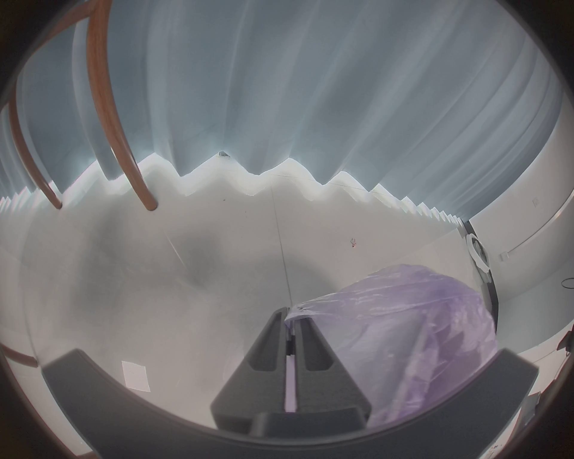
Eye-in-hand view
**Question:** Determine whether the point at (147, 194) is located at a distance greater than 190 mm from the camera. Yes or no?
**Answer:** Yes

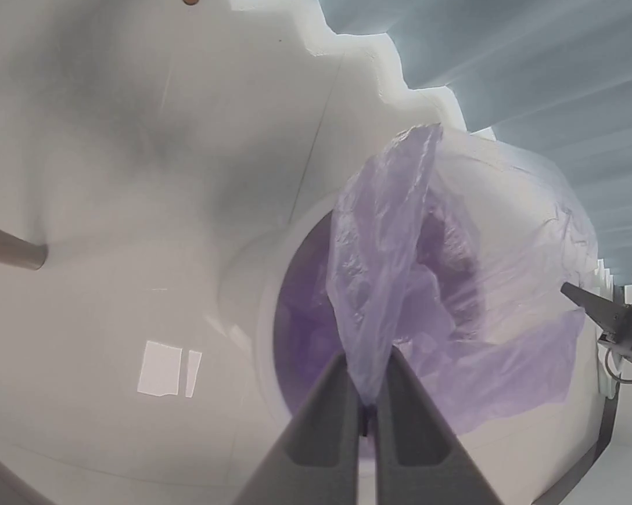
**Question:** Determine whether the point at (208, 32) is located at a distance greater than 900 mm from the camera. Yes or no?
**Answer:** No

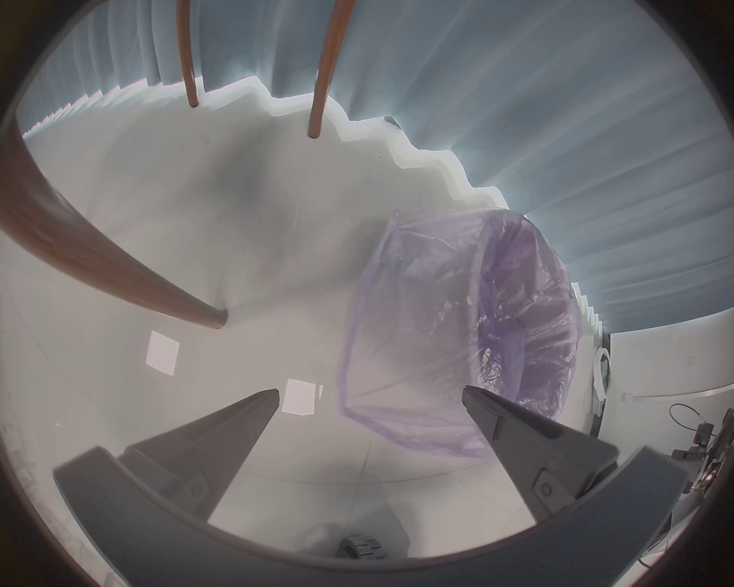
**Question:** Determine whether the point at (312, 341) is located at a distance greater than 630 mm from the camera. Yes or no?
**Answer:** No

